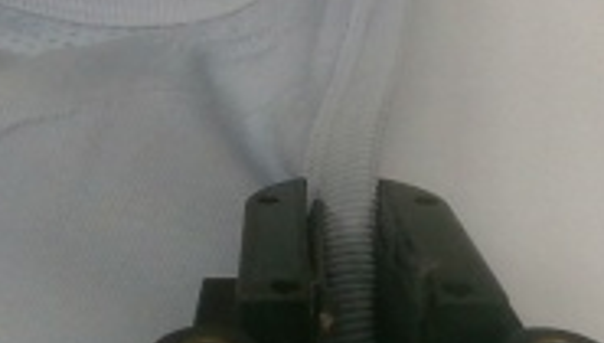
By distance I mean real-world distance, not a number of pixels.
Point (298, 308) is how far from point (602, 184)? No need to be exact.

134 mm.

What's the depth to point (602, 184)? No need to be exact.

185 mm.

From where the camera sits, does point (347, 279) lie nearer than point (279, 302)? Reply YES or NO.

NO.

depth of point (93, 298)
No need to be exact.

141 mm.

What's the camera's distance to point (458, 266)? No need to be exact.

83 mm.

